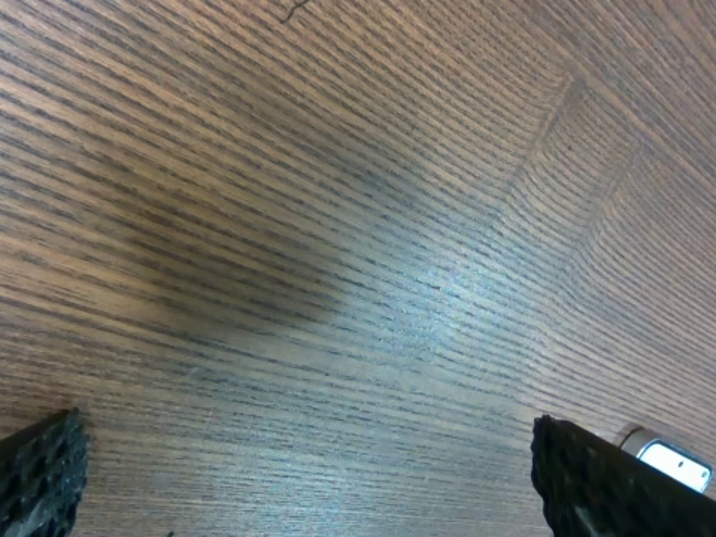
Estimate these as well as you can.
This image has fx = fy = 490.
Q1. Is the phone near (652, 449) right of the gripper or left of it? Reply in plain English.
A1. To bring the tool in line with the phone near (652, 449), nudge it right.

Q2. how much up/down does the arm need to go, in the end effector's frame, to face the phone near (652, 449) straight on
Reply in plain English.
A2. Measured in the wrist cam image, the phone near (652, 449)'s vertical distance from the end effector's aim line is 78 millimeters down.

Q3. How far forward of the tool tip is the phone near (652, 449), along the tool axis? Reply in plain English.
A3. Counting only the direction the gripper points, the phone near (652, 449) is ahead of the jaw tips by 72 millimeters.

